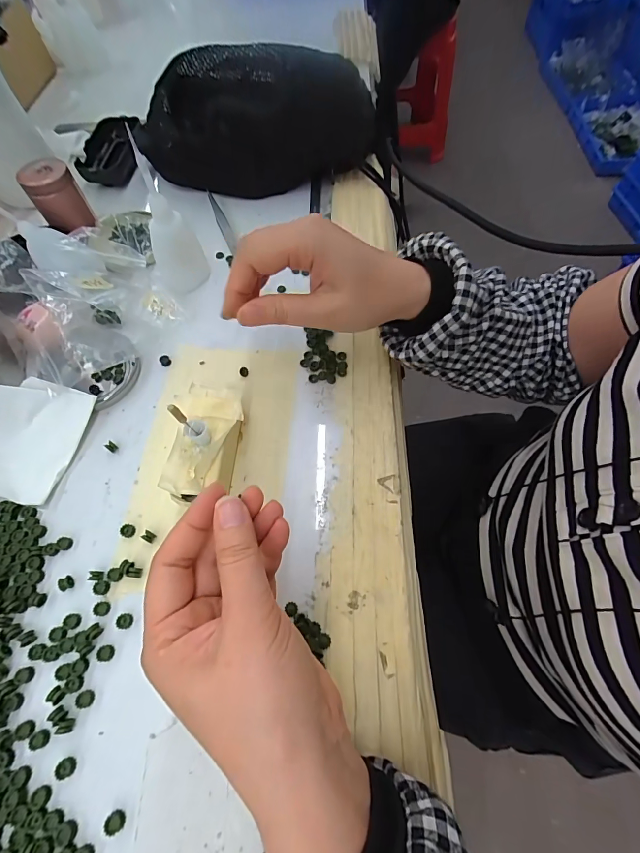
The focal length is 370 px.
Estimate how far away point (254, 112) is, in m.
0.343
